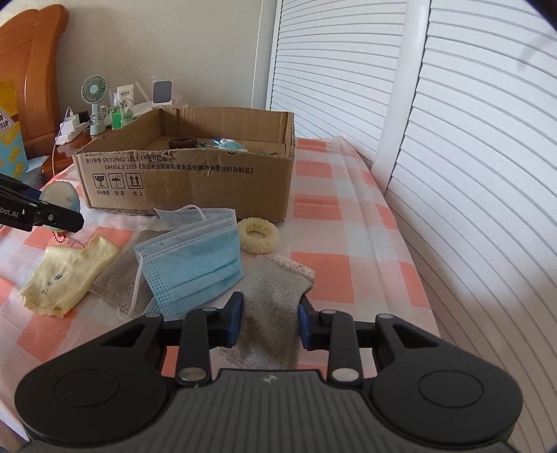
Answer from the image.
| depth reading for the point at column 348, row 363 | 6.1 cm. |
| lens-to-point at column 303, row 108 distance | 73.1 cm. |
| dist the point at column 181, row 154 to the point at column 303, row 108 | 62.8 cm. |
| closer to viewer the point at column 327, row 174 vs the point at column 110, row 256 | The point at column 110, row 256. |
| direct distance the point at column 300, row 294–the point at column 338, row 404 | 8.6 cm. |
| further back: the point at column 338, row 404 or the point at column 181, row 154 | The point at column 181, row 154. |
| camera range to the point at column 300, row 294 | 13.2 cm. |
